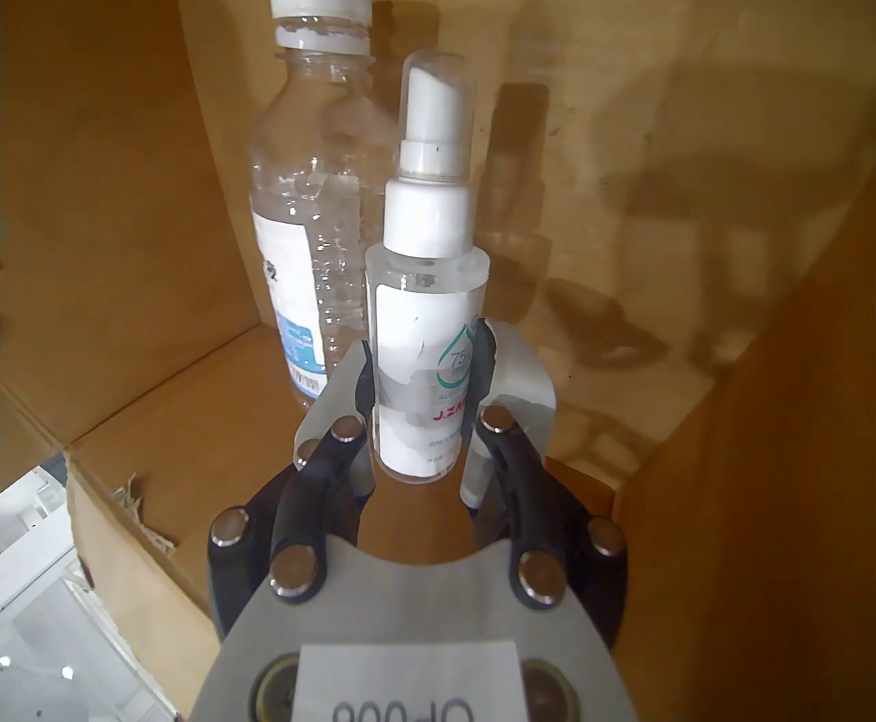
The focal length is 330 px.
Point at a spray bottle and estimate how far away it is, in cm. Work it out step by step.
Location: (427, 274)
Edge pixels: (366, 266), (488, 266)
Apparent size = 488 - 366 = 122 px
Physical size ≈ 3.8 cm
Distance = focal length × physical size / apparent size = 330 × 3.8 / 122 = 10.3 cm
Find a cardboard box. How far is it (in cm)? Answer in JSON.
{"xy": [667, 164], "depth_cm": 9.3}
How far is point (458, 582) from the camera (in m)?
0.057
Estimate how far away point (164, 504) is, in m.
0.163
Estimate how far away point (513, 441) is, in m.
0.081
